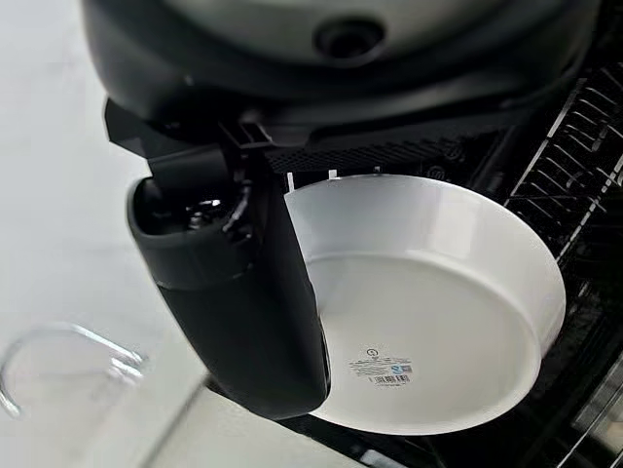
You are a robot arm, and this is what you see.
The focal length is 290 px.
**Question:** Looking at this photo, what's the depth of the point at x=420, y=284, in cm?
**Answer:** 11.0

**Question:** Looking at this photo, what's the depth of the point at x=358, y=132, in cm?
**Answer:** 5.6

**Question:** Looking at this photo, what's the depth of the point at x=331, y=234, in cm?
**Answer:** 10.9

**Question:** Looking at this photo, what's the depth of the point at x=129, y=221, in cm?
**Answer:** 6.2

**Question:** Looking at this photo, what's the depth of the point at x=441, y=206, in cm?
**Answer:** 10.5

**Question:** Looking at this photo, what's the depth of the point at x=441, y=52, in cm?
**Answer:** 4.2

